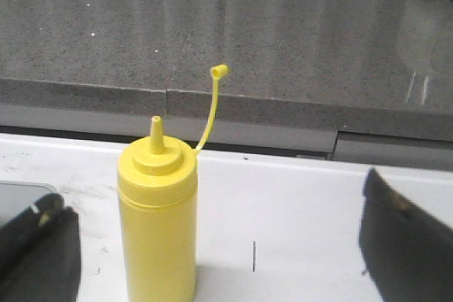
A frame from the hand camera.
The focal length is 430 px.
Question: Looking at the image, how far left or right of the fingertips is the bottle? No need to be exact. Write numbers in words.
Answer: four centimetres to the left

Question: Still short of the bottle after the jaws advance 23 centimetres straight ahead?
Answer: no

